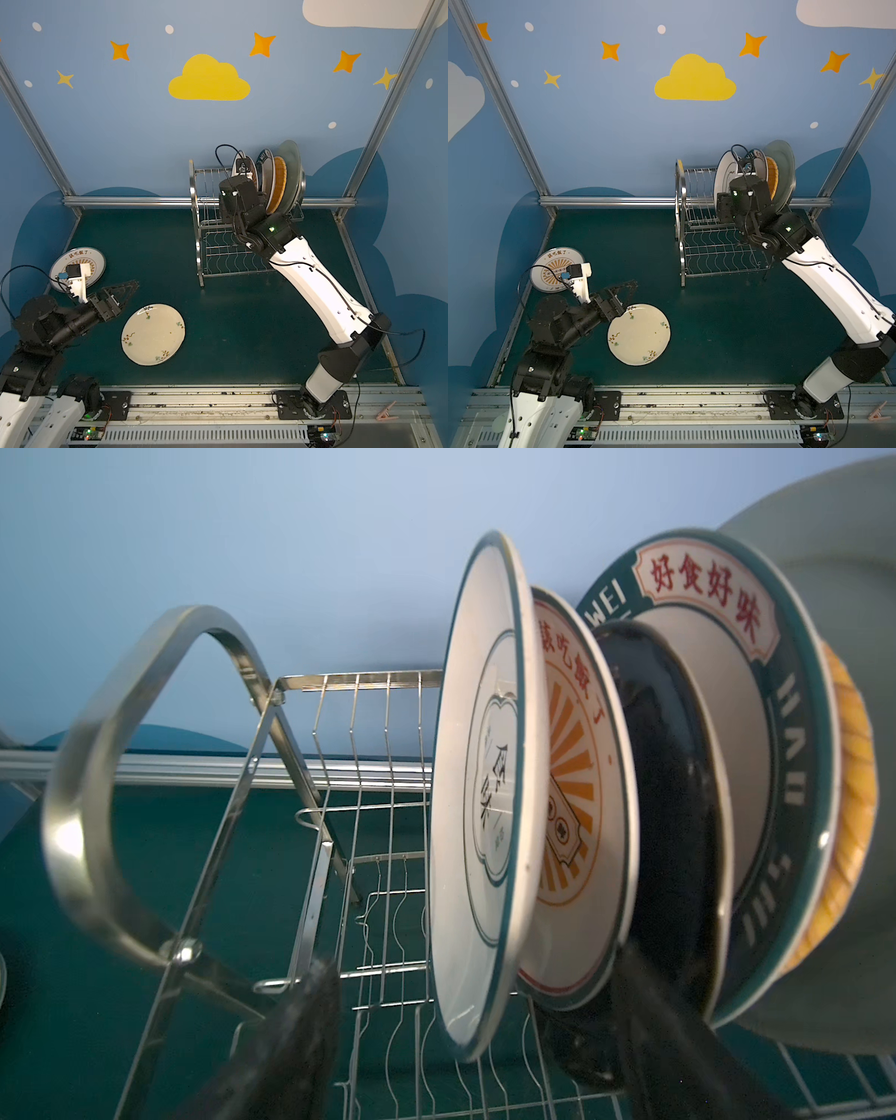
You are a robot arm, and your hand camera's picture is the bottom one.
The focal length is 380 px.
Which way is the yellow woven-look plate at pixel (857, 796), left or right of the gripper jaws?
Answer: right
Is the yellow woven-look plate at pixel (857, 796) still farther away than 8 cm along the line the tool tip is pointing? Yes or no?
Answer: No
